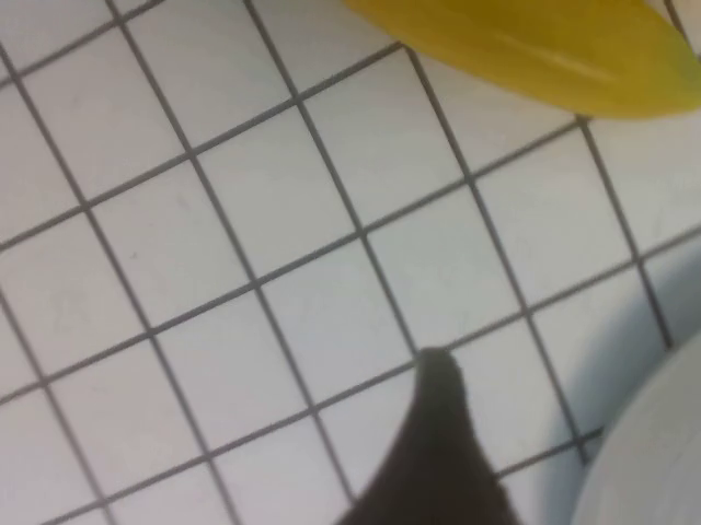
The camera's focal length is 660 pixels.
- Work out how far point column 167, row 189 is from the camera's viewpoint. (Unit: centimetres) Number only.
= 23.2
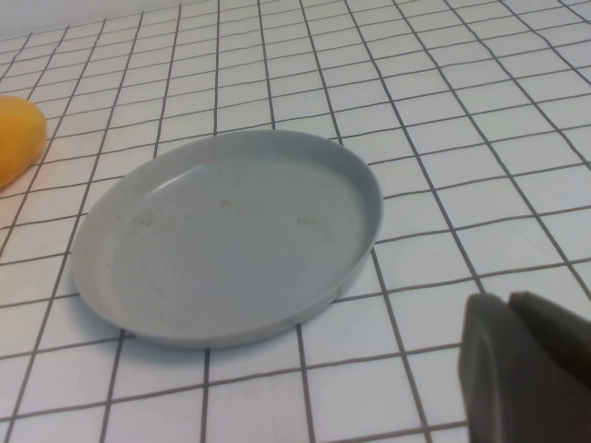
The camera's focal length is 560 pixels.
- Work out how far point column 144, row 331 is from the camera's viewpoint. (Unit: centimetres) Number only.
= 29.7
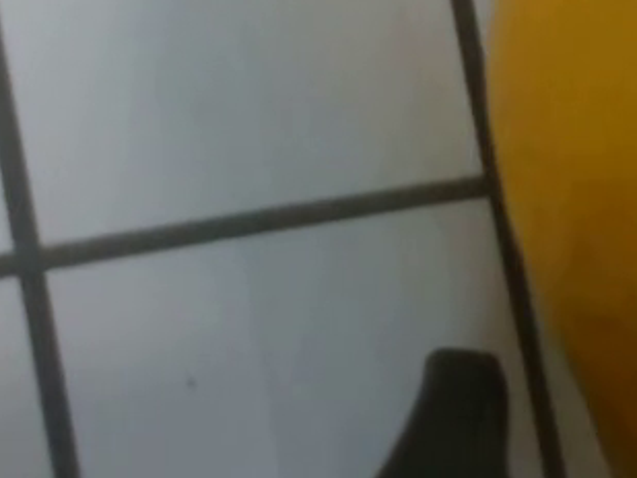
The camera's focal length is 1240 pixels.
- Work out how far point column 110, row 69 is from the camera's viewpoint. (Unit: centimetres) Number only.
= 12.4
